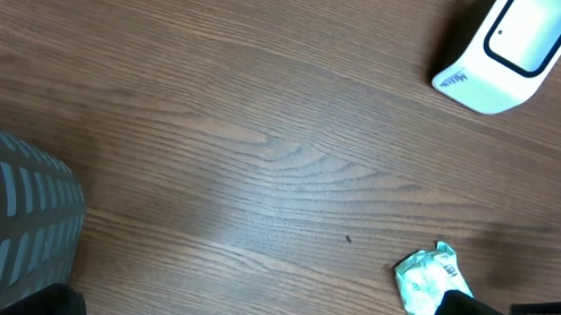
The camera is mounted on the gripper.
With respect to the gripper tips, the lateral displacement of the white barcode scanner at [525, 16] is 26.3cm to the right.
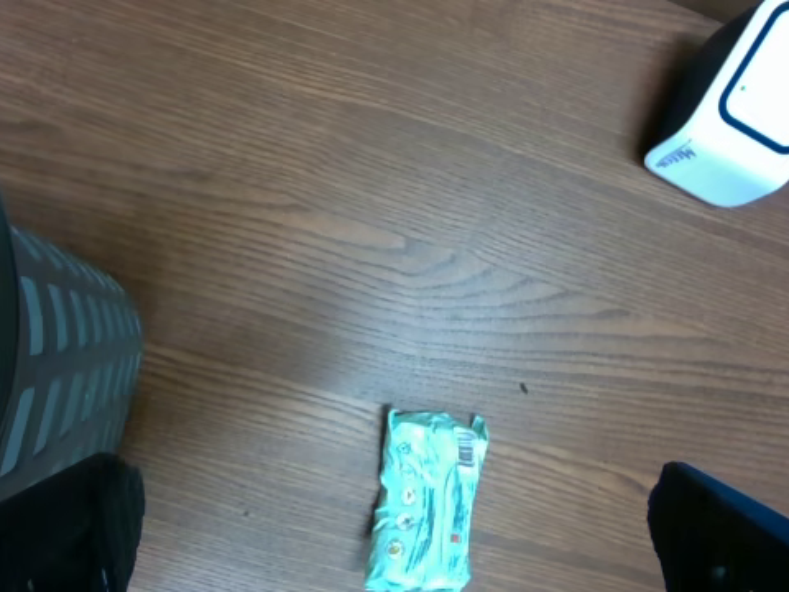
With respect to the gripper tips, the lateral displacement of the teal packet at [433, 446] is 3.0cm to the right.
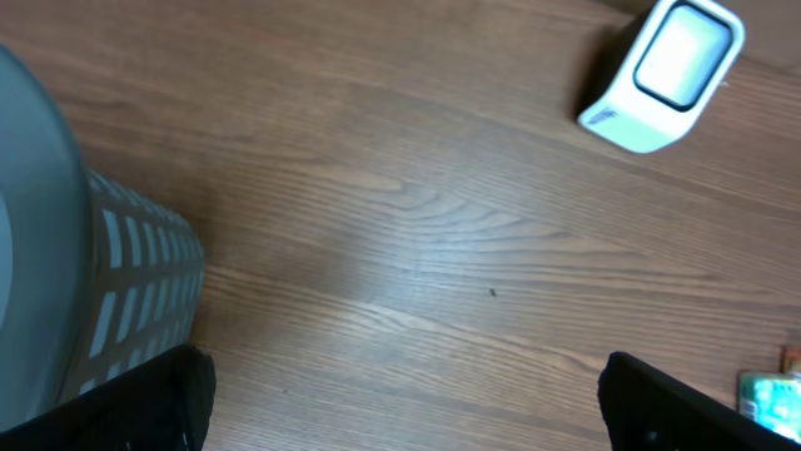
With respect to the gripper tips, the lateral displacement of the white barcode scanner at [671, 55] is 24.5cm to the right.
